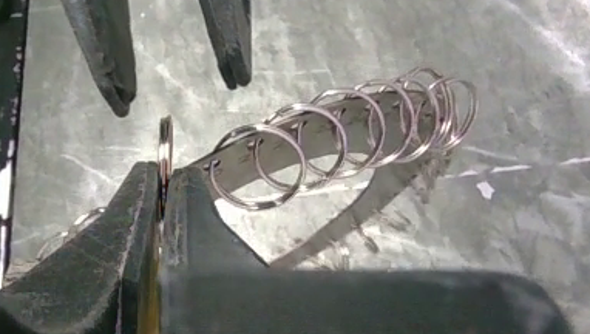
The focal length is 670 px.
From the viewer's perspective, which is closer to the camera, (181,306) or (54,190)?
(181,306)

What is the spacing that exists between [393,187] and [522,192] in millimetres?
59

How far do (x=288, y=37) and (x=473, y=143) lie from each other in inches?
4.46

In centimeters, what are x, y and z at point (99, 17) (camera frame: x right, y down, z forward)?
(-3.8, -2.9, 12.3)

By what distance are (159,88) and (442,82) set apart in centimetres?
15.5

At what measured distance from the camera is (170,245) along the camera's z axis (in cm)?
9.6

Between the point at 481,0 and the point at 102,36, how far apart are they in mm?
284

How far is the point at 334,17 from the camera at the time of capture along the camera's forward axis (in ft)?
1.235

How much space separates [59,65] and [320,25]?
16.3 cm

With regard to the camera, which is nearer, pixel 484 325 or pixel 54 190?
pixel 484 325

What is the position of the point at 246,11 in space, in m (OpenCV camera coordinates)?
(-0.010, -0.031, 0.131)

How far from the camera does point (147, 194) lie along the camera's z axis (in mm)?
119

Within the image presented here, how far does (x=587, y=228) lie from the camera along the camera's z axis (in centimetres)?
32.5

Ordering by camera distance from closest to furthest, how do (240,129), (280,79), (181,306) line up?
(181,306) → (240,129) → (280,79)

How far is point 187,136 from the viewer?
1.212ft

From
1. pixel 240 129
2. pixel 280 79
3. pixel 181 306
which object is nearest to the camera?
pixel 181 306

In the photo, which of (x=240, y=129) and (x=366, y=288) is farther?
(x=240, y=129)

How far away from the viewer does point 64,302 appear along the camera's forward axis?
7.3 centimetres

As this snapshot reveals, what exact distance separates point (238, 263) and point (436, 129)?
264mm

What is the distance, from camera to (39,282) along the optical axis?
0.267ft

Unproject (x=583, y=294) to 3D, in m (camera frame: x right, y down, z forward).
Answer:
(0.123, 0.054, 0.318)

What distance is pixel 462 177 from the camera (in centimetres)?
34.0

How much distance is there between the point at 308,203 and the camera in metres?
0.348
